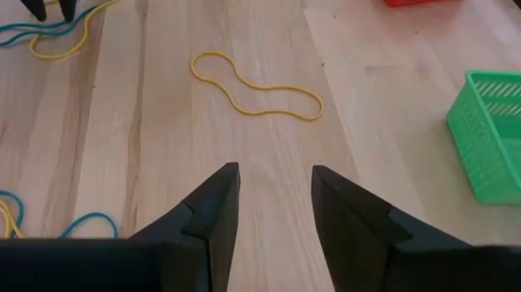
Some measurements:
**Is it false that the green basket near (500, 114) sits right of the photo's centre?**
no

**Were the photo reflected across its horizontal midline, where would the green basket near (500, 114) end up, right or left?**
right

